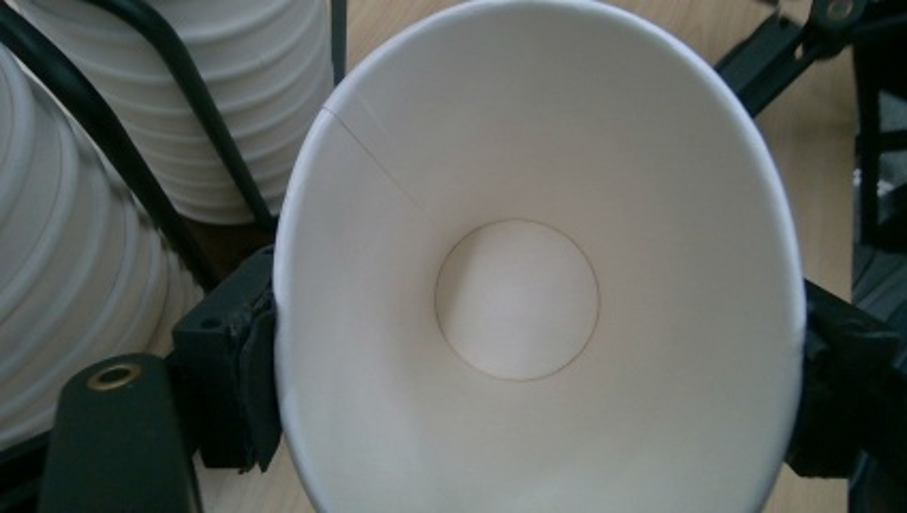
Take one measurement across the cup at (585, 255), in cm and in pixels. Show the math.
Physical size ≈ 8.1 cm
Edge pixels: (277, 255), (794, 255)
Size in the image = 794 - 277 = 517 px
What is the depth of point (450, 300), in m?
0.15
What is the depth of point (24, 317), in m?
0.09
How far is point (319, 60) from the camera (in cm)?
16.9
